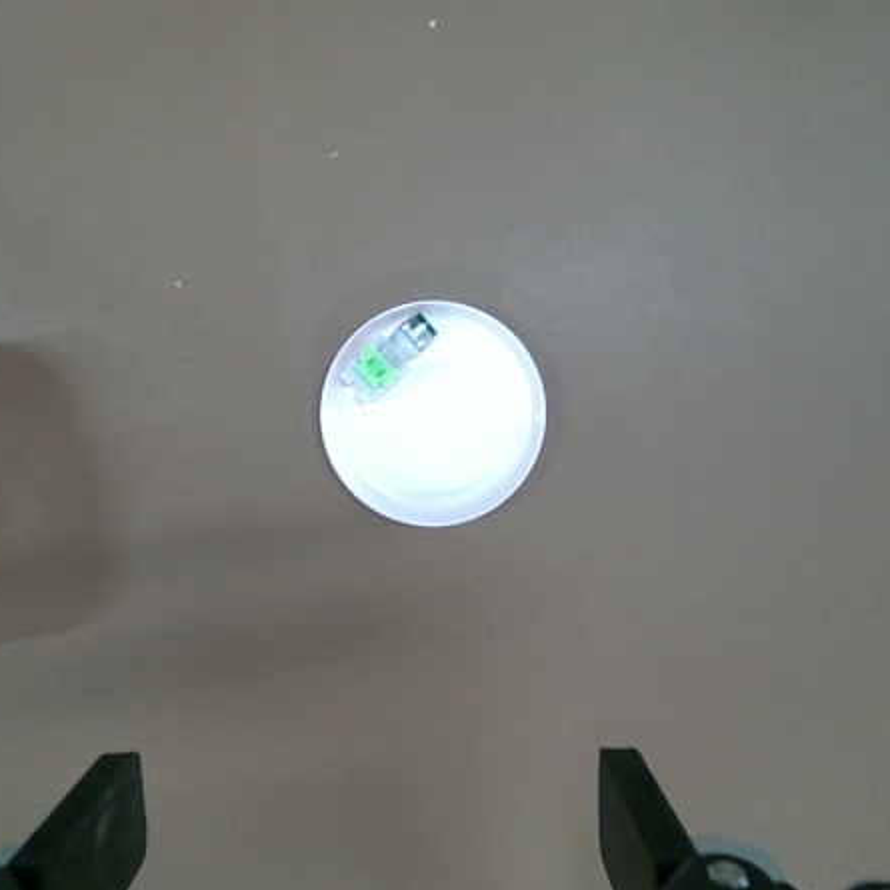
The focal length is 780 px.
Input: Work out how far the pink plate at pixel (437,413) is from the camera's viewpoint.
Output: 25.7 inches
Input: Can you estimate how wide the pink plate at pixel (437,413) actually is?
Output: 7.3 inches
